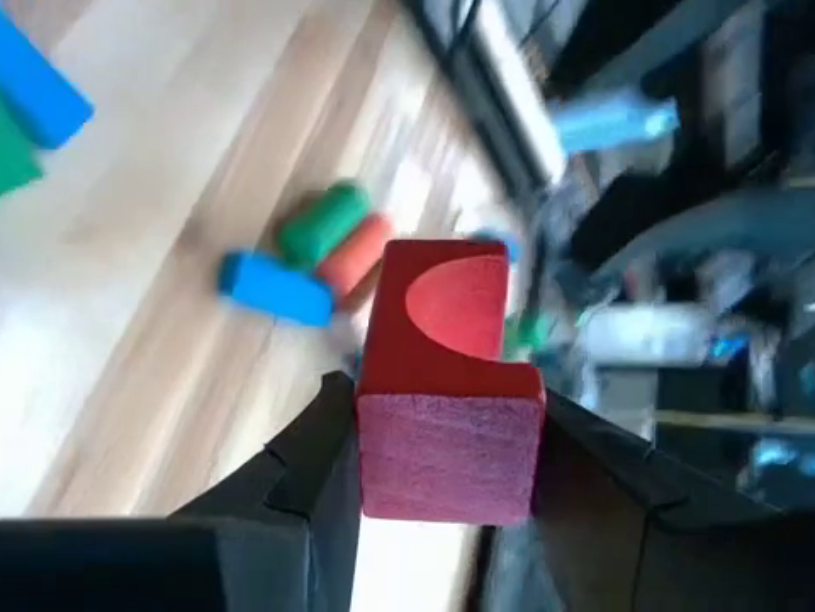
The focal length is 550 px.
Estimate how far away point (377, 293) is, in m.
0.110
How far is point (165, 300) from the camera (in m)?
0.266
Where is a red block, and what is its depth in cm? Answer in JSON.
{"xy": [447, 402], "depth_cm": 8.3}
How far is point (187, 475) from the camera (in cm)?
27.3
